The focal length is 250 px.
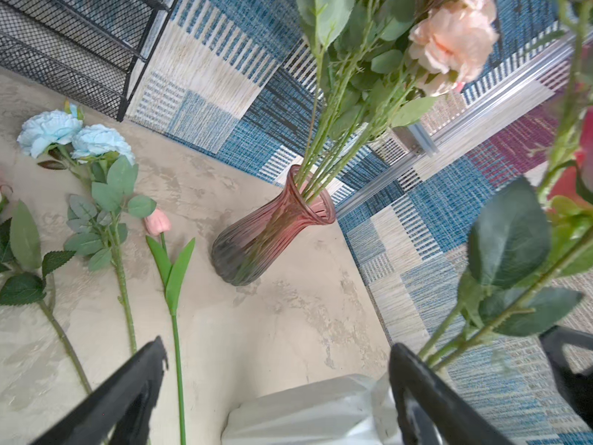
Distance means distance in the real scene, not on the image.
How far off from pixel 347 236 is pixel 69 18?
90.1 cm

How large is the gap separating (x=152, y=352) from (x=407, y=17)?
0.326 meters

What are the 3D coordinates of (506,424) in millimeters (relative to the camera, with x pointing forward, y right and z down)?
(615, 476, 431)

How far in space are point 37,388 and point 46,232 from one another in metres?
0.162

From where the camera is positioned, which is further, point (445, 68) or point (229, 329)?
point (229, 329)

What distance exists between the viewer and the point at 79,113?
0.348 metres

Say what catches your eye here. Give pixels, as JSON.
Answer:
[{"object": "red glass vase", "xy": [265, 234]}]

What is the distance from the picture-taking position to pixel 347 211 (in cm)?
99.4

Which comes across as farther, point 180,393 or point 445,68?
point 180,393

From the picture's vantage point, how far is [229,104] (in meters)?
0.522

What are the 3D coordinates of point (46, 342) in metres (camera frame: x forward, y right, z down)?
(0.239, -0.256, 0.115)

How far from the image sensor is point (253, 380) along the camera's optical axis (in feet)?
1.264

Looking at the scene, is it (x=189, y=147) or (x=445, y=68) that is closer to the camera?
(x=445, y=68)

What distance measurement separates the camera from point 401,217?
2.813 ft

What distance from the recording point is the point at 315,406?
243mm

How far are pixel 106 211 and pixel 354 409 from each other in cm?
36.2

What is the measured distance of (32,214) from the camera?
0.919 ft

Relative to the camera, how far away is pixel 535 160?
650mm
